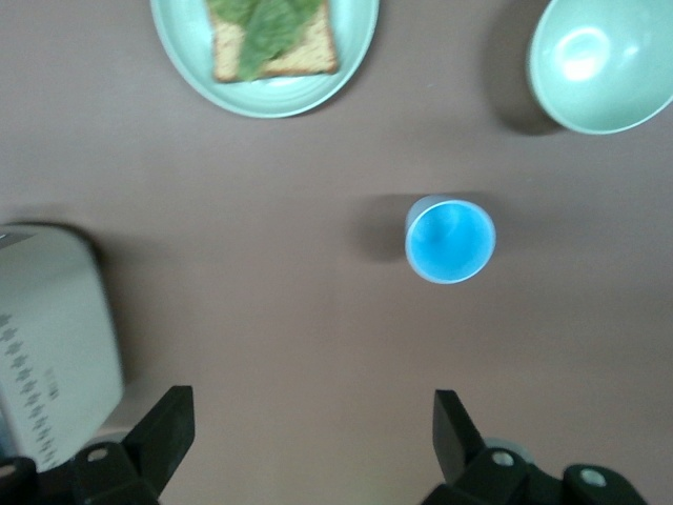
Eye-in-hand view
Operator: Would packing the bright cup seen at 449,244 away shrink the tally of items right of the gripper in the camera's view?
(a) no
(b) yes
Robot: b
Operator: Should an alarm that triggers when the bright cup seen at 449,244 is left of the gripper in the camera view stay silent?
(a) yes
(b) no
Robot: a
